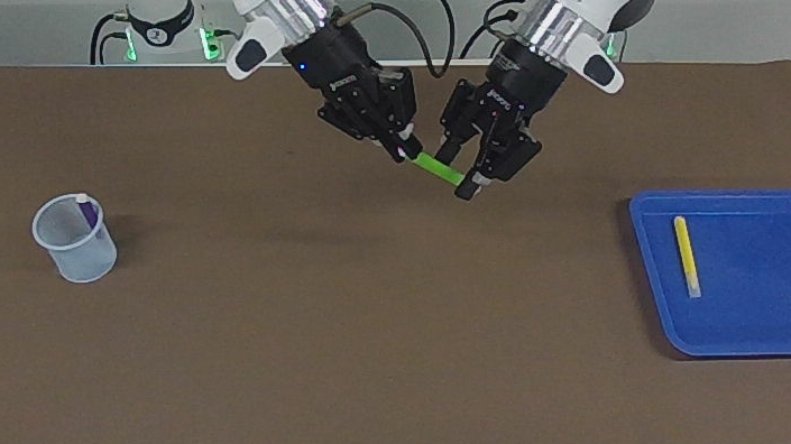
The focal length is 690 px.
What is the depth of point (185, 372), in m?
0.904
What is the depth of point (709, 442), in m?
0.860
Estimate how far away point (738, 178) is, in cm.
110.5
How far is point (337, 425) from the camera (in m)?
0.870
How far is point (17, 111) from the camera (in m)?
1.164
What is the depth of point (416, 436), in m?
0.864
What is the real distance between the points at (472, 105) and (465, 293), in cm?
32.5
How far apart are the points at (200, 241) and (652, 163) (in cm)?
72.4
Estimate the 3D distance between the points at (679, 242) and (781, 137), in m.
0.322
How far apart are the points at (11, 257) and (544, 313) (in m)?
0.770
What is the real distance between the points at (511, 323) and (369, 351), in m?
0.200
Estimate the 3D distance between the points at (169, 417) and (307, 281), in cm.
25.5
